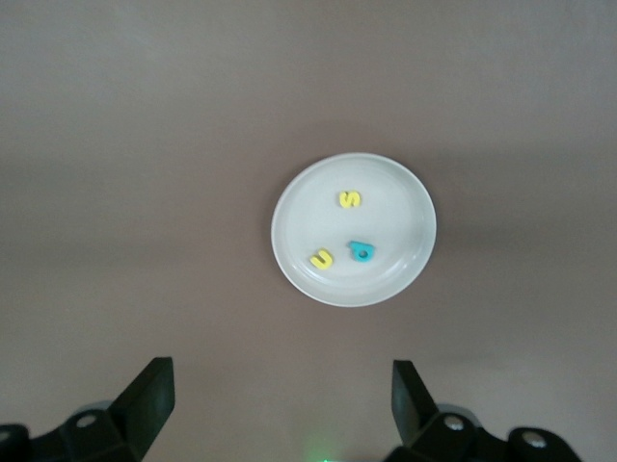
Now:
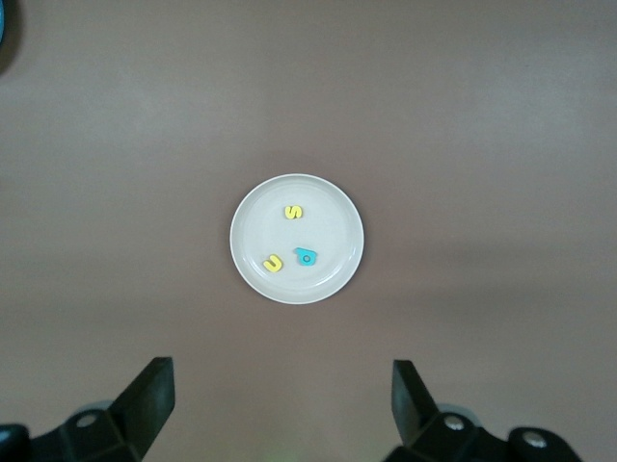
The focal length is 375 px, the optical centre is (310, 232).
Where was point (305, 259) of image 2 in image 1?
[360, 254]
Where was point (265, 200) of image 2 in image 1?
[315, 185]
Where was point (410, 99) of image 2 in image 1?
[511, 51]
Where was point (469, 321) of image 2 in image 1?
[545, 322]
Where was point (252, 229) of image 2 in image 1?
[297, 220]
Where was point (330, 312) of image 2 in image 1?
[385, 312]
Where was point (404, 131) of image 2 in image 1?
[498, 95]
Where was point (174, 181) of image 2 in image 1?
[198, 159]
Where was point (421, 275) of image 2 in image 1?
[496, 272]
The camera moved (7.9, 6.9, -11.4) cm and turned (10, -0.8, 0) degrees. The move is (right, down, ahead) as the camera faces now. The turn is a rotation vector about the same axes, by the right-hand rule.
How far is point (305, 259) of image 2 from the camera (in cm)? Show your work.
In image 1: (360, 254)
Lens distortion: small
Corrected for the turn = (360, 254) rotated by (-10, 0.8, 0) degrees = (367, 321)
Disparity in x = 367 − 305 = 62 px
Pixels from centre = 367 − 310 = 57 px
Depth = (focal length × move right − pixels from centre × move ahead) / disparity = (375 × 7.9 − 57 × (-11.4)) / 62 = (2962.5 − (-649.8)) / 62 = 3612.3 / 62 = 58.3 cm
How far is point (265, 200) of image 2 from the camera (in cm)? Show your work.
In image 1: (315, 185)
Lens distortion: small
Corrected for the turn = (315, 185) rotated by (-10, 0.8, 0) degrees = (320, 251)
Disparity in x = 320 − 265 = 55 px
Pixels from centre = 320 − 310 = 10 px
Depth = (focal length × move right − pixels from centre × move ahead) / disparity = (375 × 7.9 − 10 × (-11.4)) / 55 = (2962.5 − (-114)) / 55 = 3076.5 / 55 = 55.9 cm
